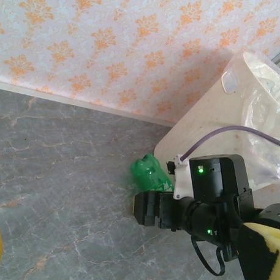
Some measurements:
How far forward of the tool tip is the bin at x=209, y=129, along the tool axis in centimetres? 37.1
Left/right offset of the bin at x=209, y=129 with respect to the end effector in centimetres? right: 17.9
